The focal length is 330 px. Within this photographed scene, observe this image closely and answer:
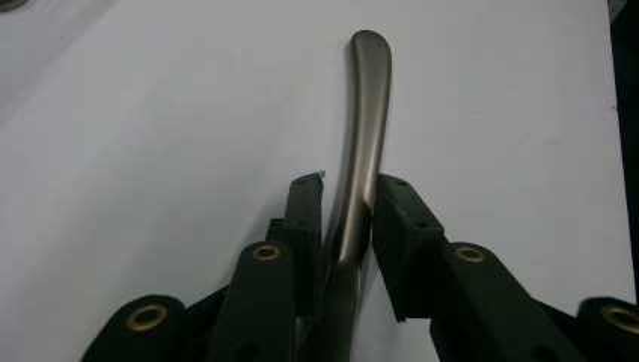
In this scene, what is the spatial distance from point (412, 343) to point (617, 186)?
0.111m

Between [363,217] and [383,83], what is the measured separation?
62 mm

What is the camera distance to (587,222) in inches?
4.95

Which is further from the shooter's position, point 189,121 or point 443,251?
point 189,121

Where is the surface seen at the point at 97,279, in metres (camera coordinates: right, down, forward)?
(-0.068, 0.030, 0.099)

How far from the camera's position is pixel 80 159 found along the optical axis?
0.115 metres

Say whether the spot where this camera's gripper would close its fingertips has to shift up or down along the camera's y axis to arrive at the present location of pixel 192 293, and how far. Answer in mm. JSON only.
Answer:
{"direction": "down", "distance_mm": 27}

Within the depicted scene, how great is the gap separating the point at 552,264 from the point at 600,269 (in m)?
0.019

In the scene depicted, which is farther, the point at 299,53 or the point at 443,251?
the point at 299,53

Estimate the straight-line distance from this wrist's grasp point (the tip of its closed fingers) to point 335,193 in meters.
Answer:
0.011

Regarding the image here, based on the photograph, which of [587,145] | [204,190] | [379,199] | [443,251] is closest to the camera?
[443,251]

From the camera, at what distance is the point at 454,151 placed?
0.133 meters

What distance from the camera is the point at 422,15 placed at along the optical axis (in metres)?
0.167

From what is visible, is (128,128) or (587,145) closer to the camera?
(128,128)

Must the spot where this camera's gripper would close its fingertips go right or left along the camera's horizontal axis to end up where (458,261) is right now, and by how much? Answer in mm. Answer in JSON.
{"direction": "right", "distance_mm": 18}

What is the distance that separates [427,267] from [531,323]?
0.025m

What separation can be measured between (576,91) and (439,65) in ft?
0.224

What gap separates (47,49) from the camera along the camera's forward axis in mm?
133

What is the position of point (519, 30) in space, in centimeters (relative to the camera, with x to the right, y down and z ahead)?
(10.5, -7.9, 17.1)

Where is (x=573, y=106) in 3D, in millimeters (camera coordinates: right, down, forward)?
(119, -35, 152)

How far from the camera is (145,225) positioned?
107 millimetres

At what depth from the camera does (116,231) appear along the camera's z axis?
0.346 ft

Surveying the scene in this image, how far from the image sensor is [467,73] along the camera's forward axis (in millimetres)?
154

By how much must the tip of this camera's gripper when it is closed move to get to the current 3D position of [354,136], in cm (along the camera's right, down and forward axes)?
(0.3, -2.4, 0.7)

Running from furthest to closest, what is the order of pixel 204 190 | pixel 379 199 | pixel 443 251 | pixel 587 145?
pixel 587 145
pixel 204 190
pixel 379 199
pixel 443 251

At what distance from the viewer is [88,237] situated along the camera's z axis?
0.104m

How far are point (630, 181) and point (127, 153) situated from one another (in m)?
0.209
